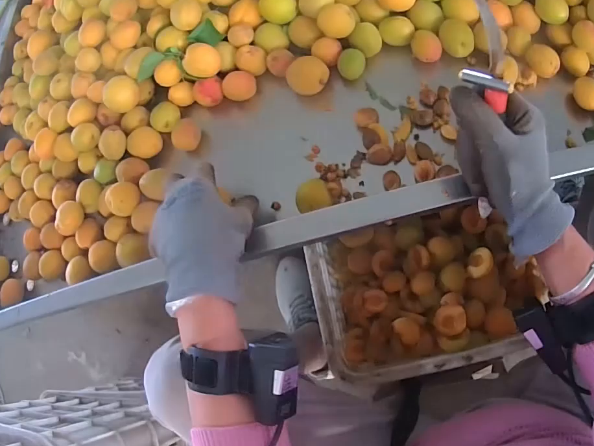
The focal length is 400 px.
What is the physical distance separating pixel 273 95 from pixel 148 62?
16.5cm

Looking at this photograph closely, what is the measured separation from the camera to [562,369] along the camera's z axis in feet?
0.95

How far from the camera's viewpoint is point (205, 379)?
0.936 feet

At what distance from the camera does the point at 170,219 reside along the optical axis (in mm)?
333

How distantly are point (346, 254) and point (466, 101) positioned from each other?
0.37m

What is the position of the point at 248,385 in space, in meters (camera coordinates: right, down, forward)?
(-0.037, 0.122, 0.283)

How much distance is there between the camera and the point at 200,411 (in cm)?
29.2

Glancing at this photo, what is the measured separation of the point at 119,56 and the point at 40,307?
35.2cm

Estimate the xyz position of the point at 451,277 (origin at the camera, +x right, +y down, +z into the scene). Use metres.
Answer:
(0.214, 0.071, 0.516)

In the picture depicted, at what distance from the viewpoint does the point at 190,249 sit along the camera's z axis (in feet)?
1.02

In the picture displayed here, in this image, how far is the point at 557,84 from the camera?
384 millimetres

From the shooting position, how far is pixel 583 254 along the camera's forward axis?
25.5 cm

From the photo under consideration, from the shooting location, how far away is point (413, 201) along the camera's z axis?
1.163 ft

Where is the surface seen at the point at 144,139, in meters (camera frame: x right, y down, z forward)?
(-0.190, -0.109, 0.471)

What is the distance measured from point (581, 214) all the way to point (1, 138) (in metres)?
0.98

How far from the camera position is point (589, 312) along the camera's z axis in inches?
9.91

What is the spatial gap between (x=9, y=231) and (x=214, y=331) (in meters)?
0.50
